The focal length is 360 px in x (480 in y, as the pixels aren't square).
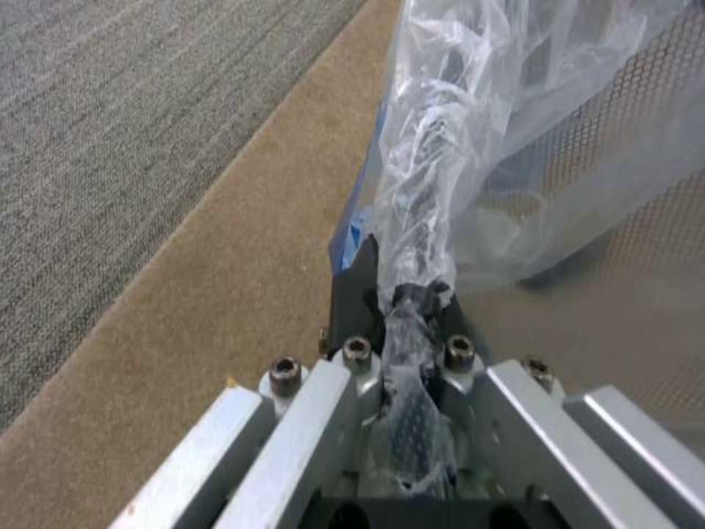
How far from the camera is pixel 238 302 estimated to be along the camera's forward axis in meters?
0.40

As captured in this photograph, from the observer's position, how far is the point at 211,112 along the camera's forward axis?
521 millimetres

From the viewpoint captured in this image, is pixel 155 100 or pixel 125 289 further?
pixel 155 100

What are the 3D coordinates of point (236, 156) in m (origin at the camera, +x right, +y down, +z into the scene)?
(-0.164, -0.116, 0.494)

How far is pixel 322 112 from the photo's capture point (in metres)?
0.57

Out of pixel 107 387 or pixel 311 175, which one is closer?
pixel 107 387

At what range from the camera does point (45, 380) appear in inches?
13.01

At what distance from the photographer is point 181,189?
453 millimetres

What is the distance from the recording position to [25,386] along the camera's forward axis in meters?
0.33

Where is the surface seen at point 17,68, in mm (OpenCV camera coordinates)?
(-455, -202, 474)

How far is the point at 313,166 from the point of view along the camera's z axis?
517mm

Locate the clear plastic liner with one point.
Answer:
(441, 148)

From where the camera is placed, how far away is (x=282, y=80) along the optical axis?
583mm

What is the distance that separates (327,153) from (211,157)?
0.541 ft

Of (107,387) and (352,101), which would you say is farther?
(352,101)

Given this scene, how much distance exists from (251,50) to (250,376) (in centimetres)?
43.1

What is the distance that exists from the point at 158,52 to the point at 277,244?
1.072 ft
